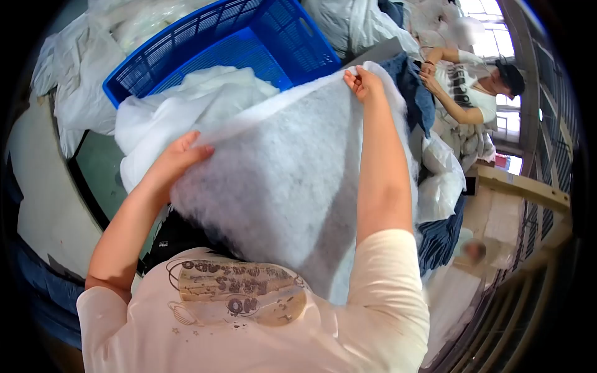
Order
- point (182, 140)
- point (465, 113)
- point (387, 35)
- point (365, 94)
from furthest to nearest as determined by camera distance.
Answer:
1. point (387, 35)
2. point (465, 113)
3. point (365, 94)
4. point (182, 140)

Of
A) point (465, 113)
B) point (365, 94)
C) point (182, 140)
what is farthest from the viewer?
point (465, 113)

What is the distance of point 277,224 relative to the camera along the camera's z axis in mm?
305

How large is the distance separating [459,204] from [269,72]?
1.607 m

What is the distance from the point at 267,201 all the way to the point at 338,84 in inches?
12.87

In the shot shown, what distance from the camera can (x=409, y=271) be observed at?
7.91 inches

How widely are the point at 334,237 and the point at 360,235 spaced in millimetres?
104

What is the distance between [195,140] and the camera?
266 mm

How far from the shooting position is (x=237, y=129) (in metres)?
0.280

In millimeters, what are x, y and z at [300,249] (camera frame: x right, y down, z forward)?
(10, 107, 328)

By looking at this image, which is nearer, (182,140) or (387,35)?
(182,140)

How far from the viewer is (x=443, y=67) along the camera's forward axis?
68.4cm

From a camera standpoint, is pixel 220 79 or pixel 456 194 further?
pixel 220 79

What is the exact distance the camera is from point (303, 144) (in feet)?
1.113

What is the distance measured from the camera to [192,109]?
56.9 cm

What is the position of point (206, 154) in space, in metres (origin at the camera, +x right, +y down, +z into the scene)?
(-0.133, -0.052, 0.261)

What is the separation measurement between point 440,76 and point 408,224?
105.8 centimetres

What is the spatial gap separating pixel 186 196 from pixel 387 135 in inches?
13.96

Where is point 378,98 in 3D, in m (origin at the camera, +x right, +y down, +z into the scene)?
(0.180, -0.197, 0.350)

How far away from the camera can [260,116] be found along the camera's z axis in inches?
11.59

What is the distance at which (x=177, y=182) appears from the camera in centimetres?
23.1

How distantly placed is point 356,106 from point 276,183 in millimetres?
316
